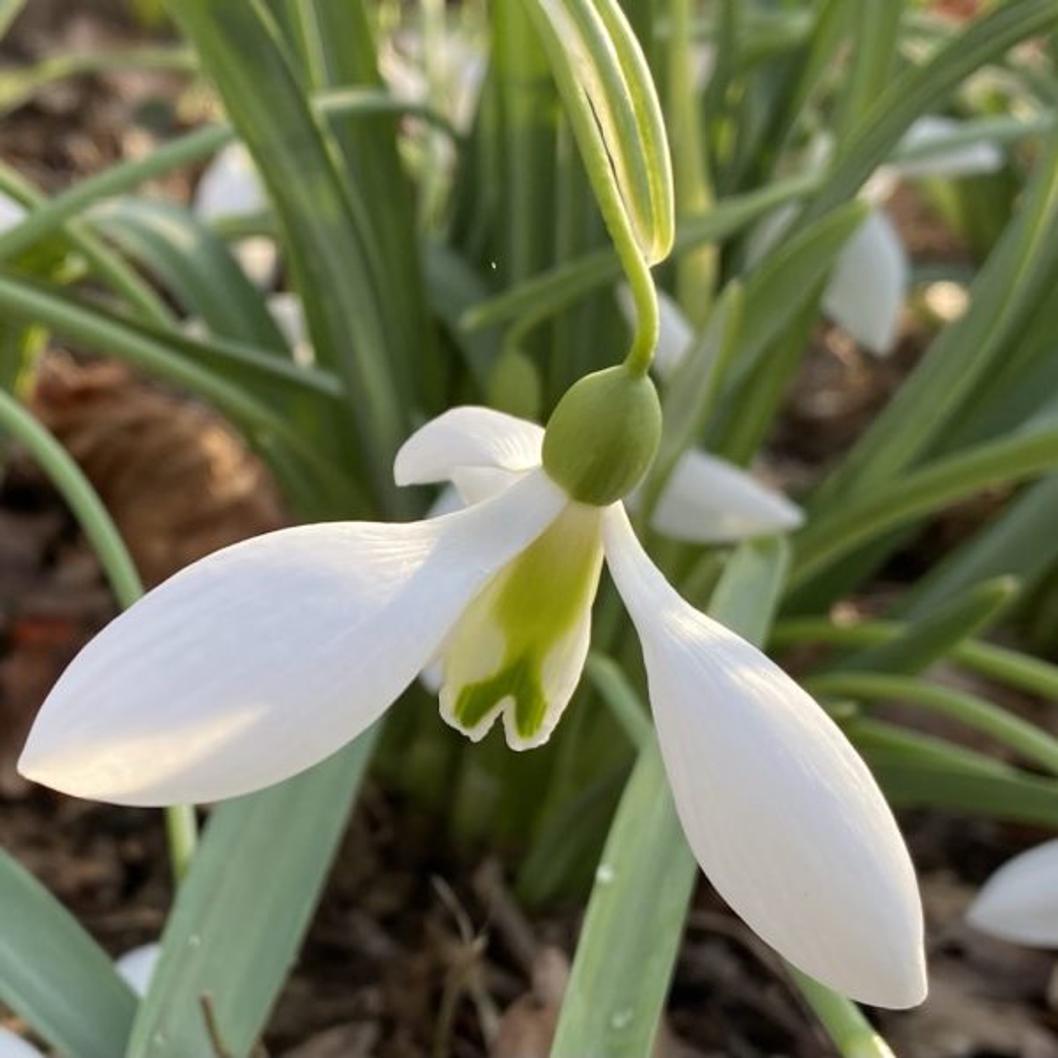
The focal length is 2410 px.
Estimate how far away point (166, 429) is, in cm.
24.6
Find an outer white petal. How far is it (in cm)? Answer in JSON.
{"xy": [268, 653], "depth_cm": 10.1}
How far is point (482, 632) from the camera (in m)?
0.12
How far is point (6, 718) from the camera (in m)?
0.21
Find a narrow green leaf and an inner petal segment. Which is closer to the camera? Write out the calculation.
Narrow green leaf: pixel (191, 267), depth ~ 18.6 cm
Inner petal segment: pixel (526, 635), depth ~ 11.5 cm
Compare the depths: 11.5 < 18.6
Answer: inner petal segment
